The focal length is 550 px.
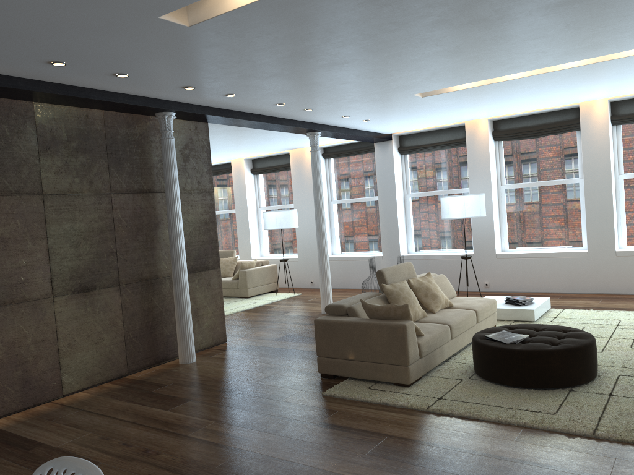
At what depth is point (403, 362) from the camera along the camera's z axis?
485cm

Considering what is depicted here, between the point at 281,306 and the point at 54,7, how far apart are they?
7072 mm

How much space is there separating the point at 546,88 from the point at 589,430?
4.83 metres

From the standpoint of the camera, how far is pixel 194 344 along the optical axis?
644 cm

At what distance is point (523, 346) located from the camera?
466cm

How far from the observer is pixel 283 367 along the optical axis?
5.90 meters

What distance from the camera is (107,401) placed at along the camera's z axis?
520 centimetres

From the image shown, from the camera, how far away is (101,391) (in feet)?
18.1

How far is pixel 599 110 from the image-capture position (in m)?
8.44

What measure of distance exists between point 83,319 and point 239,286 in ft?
18.1

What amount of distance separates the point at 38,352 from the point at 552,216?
7.90 meters

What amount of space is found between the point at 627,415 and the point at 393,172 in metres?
7.13

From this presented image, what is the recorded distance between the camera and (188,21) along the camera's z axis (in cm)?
385

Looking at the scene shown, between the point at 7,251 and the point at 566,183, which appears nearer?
the point at 7,251

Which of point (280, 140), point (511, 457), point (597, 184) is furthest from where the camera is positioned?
point (280, 140)

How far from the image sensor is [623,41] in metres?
5.11

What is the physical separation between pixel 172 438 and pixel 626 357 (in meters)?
4.20

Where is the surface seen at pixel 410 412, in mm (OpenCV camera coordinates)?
(732, 1380, 4316)

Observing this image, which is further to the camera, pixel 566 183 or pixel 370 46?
pixel 566 183

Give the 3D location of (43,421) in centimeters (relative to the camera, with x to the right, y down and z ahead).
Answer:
(-238, 160, 478)

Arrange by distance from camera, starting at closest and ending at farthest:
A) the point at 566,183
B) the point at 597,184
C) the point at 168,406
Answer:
the point at 168,406 → the point at 597,184 → the point at 566,183

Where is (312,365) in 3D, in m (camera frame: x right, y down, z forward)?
(-0.05, 1.37, 5.88)

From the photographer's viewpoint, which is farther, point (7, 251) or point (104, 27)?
point (7, 251)
